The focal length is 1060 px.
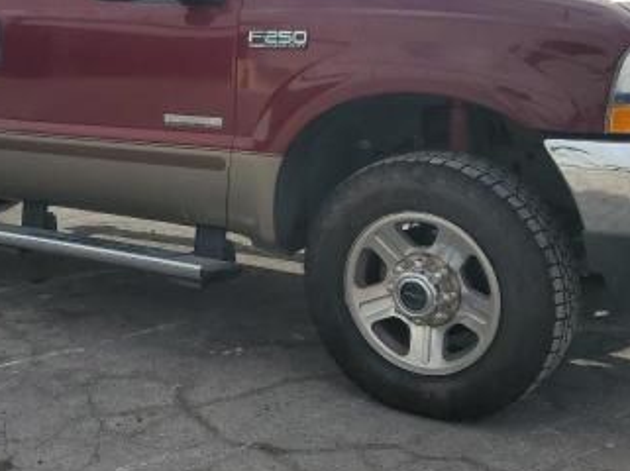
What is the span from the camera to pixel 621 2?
313 cm

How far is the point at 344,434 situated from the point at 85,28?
184cm

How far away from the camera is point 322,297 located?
362cm

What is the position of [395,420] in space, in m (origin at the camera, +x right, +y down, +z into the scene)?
(0.26, 0.60, 3.54)

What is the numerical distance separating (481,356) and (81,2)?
6.67ft

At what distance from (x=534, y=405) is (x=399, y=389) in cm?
49

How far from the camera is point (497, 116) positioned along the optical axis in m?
3.58

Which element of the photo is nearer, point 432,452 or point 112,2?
point 432,452

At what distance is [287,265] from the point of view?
5.47 m

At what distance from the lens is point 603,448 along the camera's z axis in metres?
3.38

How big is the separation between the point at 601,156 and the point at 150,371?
1839 millimetres

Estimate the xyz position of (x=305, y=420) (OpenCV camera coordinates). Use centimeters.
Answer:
(-4, 60, 354)

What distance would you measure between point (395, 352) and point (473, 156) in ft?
2.30

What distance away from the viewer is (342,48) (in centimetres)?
348

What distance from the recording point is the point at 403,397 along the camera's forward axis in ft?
11.6

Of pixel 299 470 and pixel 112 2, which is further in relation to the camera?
pixel 112 2

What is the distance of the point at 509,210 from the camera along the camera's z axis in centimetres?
326

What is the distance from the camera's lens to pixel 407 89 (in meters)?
3.37

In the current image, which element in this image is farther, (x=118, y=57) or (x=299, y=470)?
(x=118, y=57)

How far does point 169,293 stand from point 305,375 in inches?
48.8

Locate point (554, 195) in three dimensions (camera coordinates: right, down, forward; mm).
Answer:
(798, -138, 3631)
